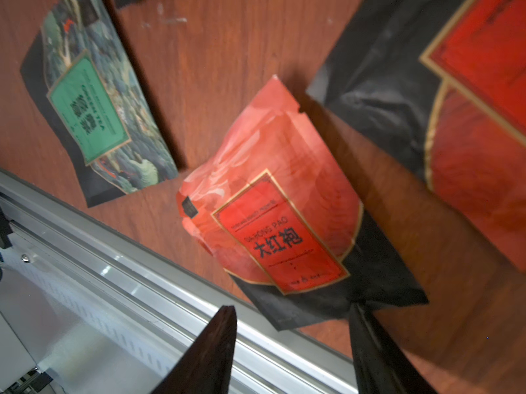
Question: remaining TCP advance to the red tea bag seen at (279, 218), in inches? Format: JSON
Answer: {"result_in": 0.3}

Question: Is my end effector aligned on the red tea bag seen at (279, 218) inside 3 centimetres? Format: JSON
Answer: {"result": false}

